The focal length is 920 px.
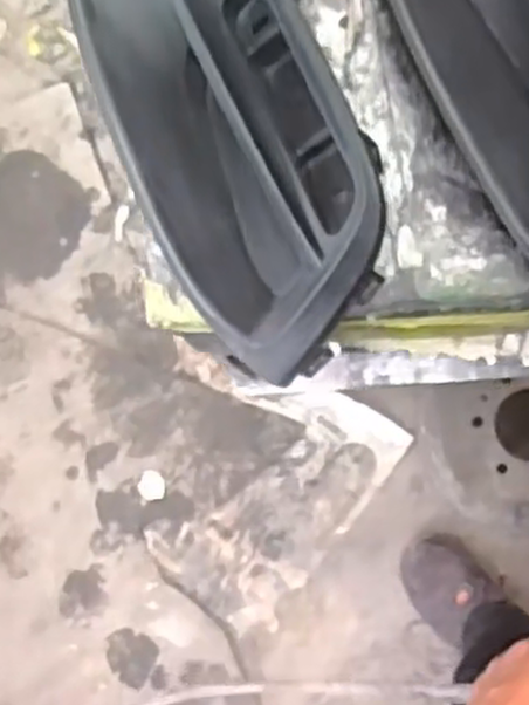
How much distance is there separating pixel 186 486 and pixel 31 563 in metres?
0.28

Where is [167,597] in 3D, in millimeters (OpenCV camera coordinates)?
(-146, 372, 1381)

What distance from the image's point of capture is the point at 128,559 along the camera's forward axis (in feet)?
4.56

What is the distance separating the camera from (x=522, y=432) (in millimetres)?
1139

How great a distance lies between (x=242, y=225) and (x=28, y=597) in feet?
3.35

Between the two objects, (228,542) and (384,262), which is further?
(228,542)

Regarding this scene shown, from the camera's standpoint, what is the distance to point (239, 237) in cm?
56.5

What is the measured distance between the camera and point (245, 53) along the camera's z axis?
555 mm

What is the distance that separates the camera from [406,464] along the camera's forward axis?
128.2 cm

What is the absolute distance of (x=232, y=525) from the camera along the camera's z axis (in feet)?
4.42

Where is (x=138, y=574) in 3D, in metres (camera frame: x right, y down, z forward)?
(-0.191, 0.338, 1.388)

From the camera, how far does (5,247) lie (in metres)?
1.44

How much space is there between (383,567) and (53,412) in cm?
54.8

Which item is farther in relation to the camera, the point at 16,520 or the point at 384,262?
the point at 16,520

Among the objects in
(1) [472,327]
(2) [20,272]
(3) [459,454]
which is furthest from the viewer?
(2) [20,272]

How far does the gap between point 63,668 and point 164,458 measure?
366 mm

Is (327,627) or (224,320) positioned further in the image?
(327,627)

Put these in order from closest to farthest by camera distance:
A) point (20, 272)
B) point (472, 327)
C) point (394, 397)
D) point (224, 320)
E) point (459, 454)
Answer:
point (224, 320)
point (472, 327)
point (459, 454)
point (394, 397)
point (20, 272)

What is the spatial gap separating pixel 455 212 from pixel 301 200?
0.10 metres

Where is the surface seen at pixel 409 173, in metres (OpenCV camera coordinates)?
(0.087, -0.107, 0.563)

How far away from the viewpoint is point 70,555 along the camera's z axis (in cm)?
140.7

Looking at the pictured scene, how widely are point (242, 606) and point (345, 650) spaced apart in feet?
0.54

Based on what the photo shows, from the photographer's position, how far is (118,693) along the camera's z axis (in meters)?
1.37
